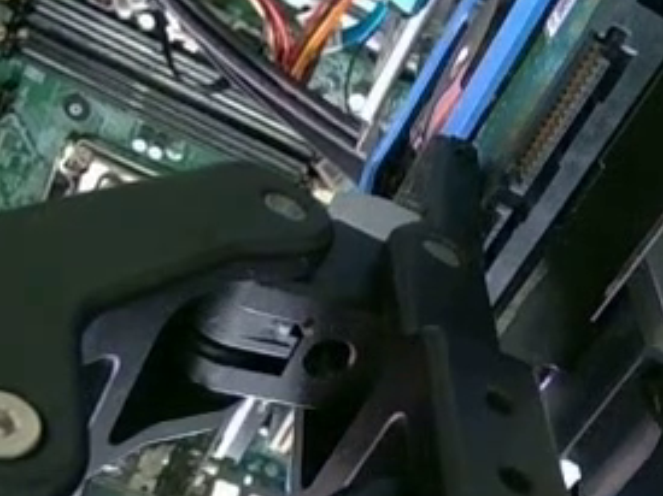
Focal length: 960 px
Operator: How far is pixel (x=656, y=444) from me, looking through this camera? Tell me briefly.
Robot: 12 cm or so.
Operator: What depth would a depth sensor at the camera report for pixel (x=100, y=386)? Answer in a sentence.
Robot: It's about 10 cm away.
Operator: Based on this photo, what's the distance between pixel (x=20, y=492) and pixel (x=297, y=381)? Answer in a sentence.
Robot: That's roughly 5 cm.
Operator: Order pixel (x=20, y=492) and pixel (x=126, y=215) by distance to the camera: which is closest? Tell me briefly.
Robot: Should be pixel (x=20, y=492).
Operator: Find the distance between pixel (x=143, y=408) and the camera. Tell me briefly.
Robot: About 11 cm.
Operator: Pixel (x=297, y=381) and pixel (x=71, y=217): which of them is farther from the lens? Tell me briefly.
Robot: Pixel (x=297, y=381), by depth.
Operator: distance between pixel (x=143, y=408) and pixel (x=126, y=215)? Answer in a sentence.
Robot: I get 2 cm.
